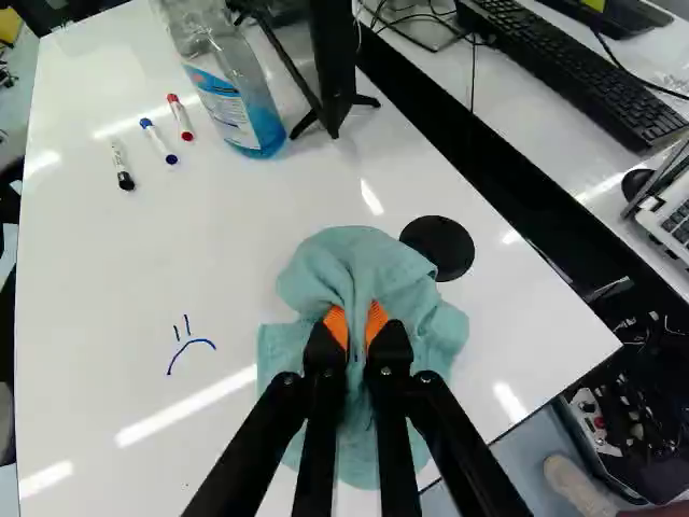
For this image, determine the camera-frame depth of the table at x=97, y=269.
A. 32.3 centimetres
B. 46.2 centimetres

A. 32.3 centimetres

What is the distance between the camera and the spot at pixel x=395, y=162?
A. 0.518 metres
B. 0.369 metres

B. 0.369 metres

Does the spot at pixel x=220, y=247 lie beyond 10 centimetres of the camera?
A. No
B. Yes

B. Yes

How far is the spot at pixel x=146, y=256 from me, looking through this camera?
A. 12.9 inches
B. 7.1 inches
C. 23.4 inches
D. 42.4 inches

A. 12.9 inches

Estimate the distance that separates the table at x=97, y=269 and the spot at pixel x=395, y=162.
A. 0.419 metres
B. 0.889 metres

A. 0.419 metres

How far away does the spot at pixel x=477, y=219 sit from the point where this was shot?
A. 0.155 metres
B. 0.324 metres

B. 0.324 metres

